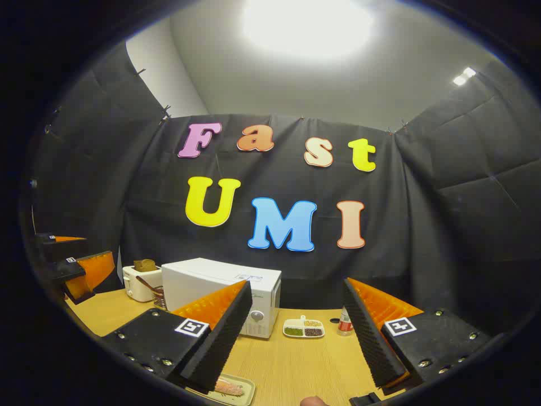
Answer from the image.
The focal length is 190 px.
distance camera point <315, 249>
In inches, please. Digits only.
35.8

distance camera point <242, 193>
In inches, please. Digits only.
40.4

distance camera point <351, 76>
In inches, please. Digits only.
66.1

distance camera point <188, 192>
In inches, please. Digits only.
40.8

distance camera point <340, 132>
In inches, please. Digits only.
44.8

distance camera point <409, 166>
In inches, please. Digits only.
34.1

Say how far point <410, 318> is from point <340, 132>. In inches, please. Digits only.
52.6

